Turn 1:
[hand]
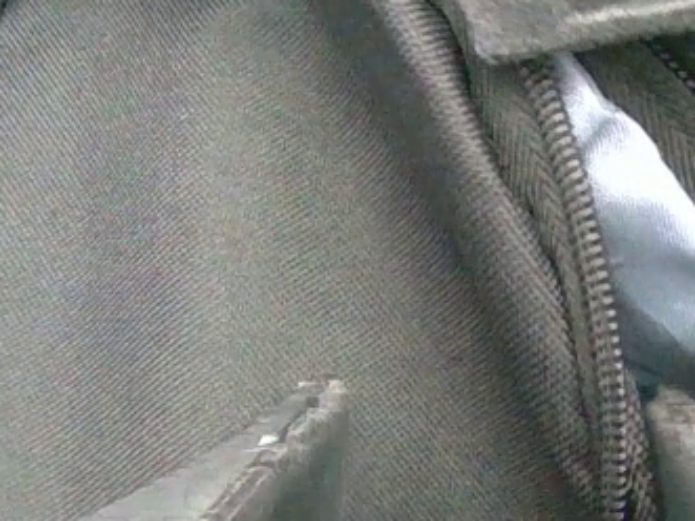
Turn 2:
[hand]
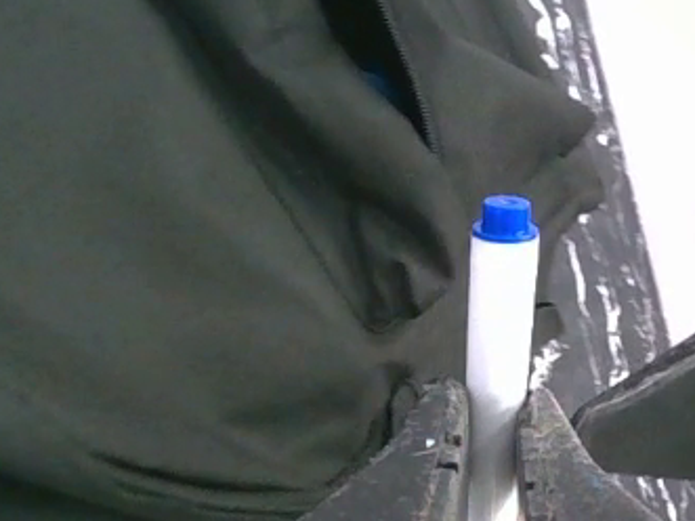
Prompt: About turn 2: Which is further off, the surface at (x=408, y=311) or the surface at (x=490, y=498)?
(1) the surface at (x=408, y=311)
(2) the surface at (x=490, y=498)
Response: 1

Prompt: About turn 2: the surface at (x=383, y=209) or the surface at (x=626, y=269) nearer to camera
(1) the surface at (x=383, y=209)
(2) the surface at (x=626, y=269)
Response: 1

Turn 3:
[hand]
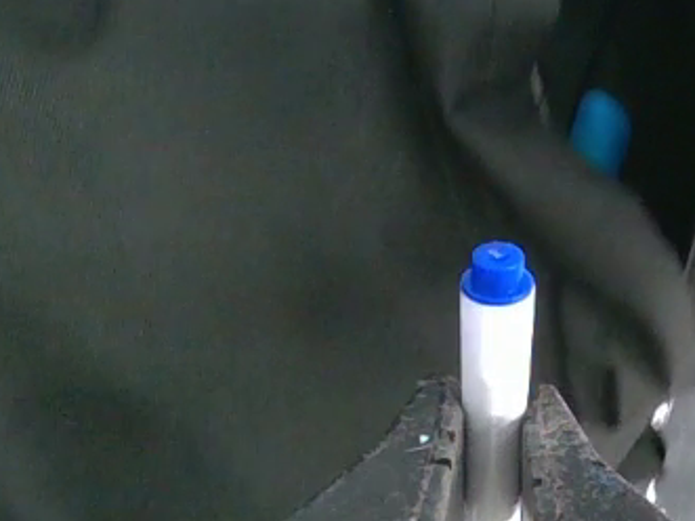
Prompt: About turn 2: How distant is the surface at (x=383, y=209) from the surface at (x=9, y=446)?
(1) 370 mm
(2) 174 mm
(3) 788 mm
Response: 2

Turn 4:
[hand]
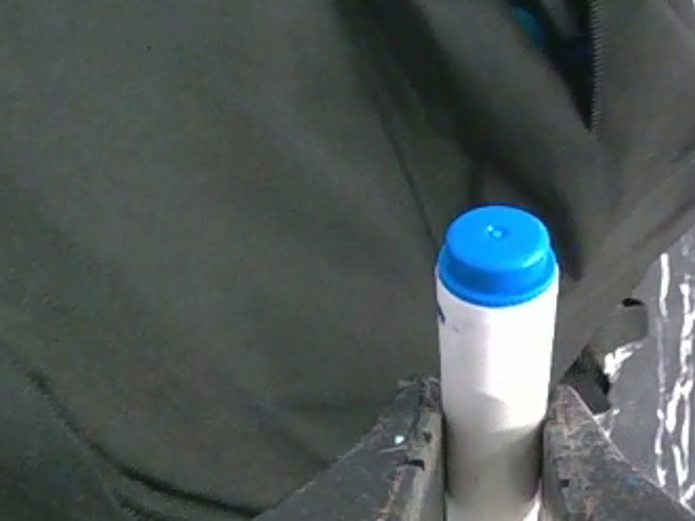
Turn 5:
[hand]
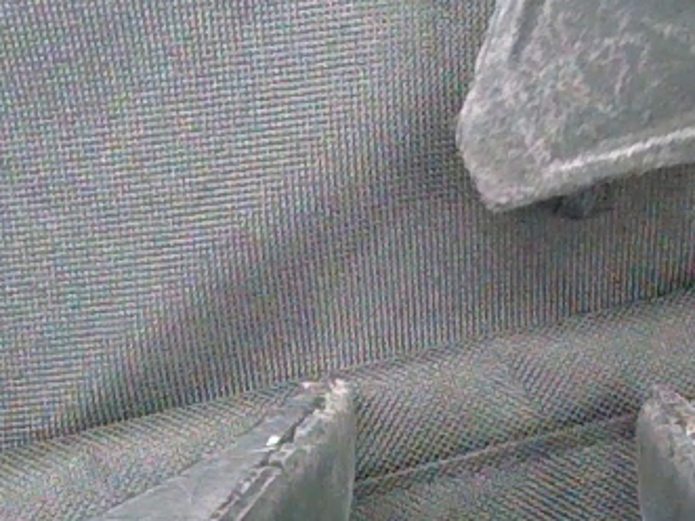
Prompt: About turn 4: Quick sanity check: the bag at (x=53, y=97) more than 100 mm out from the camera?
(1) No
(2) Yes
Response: 2

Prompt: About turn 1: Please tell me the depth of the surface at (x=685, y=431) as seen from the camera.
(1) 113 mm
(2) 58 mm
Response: 1

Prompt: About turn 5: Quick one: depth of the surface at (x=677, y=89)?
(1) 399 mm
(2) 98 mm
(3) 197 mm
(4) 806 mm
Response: 2

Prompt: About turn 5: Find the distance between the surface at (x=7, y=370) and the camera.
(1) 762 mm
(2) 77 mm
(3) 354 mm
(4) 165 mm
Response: 4

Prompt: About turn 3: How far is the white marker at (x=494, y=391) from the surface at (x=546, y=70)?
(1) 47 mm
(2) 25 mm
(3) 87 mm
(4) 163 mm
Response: 4

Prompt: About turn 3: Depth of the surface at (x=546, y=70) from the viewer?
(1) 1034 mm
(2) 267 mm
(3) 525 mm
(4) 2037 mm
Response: 2

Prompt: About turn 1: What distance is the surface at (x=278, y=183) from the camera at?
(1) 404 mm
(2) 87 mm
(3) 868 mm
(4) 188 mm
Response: 4

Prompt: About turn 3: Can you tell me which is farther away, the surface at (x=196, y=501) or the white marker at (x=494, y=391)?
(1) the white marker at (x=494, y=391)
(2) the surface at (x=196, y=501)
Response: 2

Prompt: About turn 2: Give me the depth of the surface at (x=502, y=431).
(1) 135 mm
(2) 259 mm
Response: 1

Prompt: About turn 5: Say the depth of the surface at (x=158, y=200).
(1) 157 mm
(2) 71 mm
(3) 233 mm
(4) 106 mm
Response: 1

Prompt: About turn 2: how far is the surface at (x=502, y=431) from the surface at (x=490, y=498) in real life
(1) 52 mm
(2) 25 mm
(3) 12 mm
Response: 3

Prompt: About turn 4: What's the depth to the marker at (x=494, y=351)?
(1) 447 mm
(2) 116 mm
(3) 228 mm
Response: 2

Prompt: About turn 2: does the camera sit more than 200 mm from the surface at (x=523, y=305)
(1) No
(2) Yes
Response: 1

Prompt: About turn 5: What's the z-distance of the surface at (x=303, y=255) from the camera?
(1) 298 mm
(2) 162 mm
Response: 2

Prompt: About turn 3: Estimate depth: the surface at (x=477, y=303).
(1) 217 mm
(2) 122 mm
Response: 2

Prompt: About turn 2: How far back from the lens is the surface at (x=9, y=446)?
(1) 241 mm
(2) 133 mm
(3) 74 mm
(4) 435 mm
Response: 1

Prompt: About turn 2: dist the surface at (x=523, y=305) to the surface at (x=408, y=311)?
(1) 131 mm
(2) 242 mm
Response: 2

